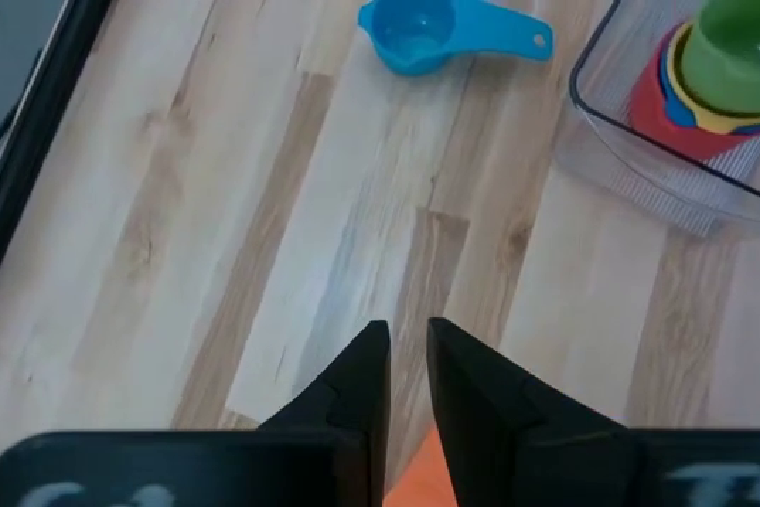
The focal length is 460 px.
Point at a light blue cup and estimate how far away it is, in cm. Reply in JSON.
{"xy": [423, 30], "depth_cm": 34.7}
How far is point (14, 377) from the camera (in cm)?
36.1
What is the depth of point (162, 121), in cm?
38.1
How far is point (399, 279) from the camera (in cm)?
33.6
